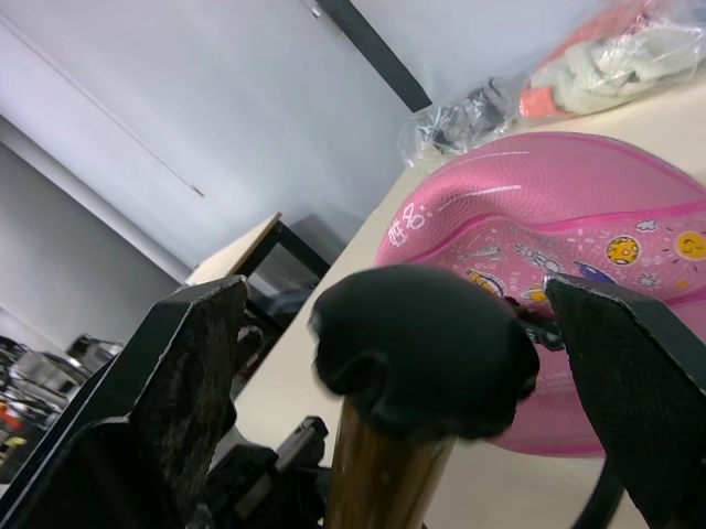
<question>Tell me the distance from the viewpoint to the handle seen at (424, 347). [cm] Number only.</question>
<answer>7.8</answer>
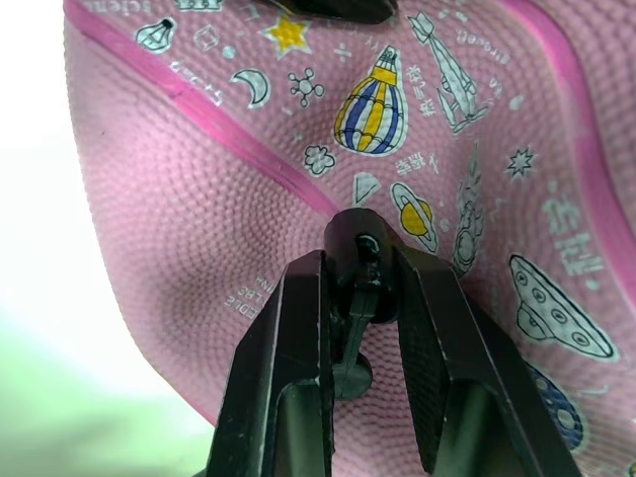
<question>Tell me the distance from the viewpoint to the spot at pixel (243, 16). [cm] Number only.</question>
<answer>7.2</answer>
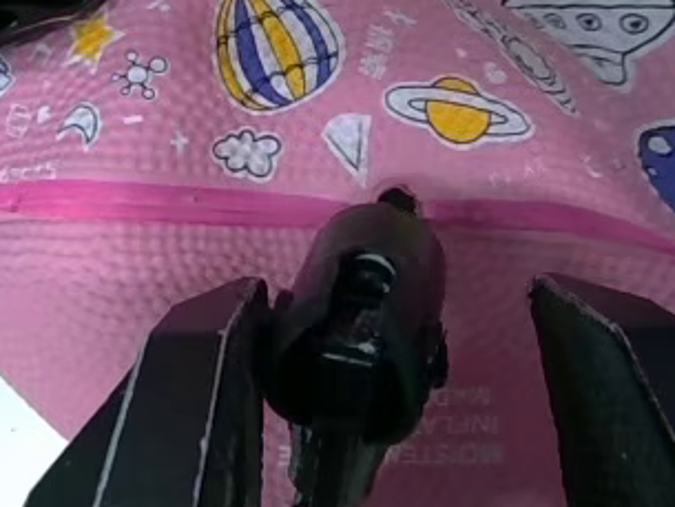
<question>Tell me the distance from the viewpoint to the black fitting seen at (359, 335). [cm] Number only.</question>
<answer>8.7</answer>
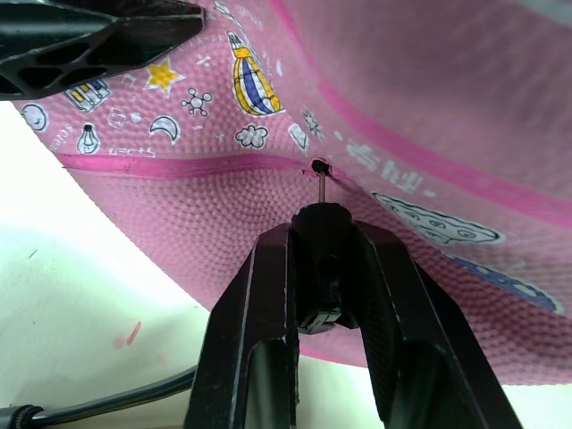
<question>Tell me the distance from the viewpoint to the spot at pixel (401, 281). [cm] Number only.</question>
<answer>6.7</answer>
